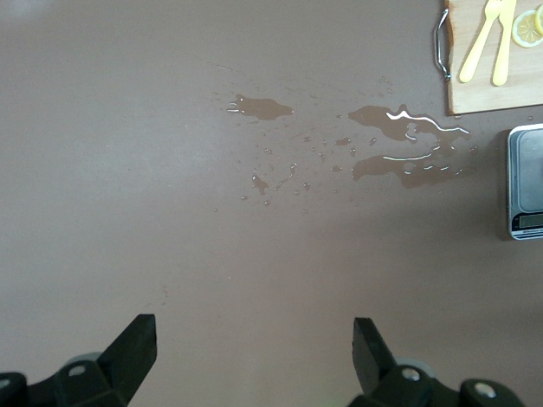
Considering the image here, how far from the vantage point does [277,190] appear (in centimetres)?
61.7

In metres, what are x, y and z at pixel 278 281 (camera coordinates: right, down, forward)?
(0.013, 0.150, 0.642)

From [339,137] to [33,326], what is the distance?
0.701 metres

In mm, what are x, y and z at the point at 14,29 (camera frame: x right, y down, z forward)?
(-443, -301, 588)

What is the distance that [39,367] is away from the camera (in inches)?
26.67

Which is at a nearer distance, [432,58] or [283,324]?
[432,58]

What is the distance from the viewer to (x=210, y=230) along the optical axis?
24.84 inches

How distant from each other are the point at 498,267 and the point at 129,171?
0.717 m

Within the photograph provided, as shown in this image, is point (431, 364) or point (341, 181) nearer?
point (341, 181)

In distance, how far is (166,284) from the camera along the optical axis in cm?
64.8

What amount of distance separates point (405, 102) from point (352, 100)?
0.312 ft

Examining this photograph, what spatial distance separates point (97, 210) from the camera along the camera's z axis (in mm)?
630

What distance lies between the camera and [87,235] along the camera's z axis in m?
0.637

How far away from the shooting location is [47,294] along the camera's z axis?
0.655m

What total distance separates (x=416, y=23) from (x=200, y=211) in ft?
1.644

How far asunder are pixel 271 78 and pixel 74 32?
351mm

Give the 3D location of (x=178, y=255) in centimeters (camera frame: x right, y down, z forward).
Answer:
(-17.6, 9.8, 63.9)

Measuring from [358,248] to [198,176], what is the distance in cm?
32.5

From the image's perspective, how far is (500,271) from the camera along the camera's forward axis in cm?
62.9

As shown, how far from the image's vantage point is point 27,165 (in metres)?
0.620
